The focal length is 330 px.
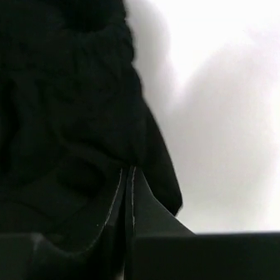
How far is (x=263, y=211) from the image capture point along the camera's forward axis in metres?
0.213

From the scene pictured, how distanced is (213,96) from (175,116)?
1.01 inches

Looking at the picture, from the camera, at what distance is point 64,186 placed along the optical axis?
202mm

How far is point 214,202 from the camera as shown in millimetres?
217

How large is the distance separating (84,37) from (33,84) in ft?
0.137

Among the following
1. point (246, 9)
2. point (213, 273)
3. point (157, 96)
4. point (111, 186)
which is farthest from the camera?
point (157, 96)

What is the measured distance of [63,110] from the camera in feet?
0.603

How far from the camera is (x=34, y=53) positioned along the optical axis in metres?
0.181

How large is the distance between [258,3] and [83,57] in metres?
0.095

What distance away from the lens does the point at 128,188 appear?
116mm

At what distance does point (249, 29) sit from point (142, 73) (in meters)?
0.064

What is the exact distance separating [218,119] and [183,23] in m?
0.059

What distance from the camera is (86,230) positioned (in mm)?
81

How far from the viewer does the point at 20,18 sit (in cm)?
18.2

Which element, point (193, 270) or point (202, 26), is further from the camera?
point (202, 26)

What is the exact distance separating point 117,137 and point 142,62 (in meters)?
0.048

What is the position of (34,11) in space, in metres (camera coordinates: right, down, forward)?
(-0.059, -0.072, 0.182)

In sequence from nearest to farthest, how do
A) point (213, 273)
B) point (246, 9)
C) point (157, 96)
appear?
point (213, 273) < point (246, 9) < point (157, 96)

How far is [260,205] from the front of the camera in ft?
0.695

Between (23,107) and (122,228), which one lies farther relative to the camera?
(23,107)

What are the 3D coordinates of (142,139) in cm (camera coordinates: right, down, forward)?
(0.1, 0.0, 17.2)

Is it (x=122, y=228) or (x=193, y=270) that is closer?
(x=193, y=270)

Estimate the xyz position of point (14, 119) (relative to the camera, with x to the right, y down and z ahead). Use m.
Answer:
(-0.077, -0.013, 0.202)
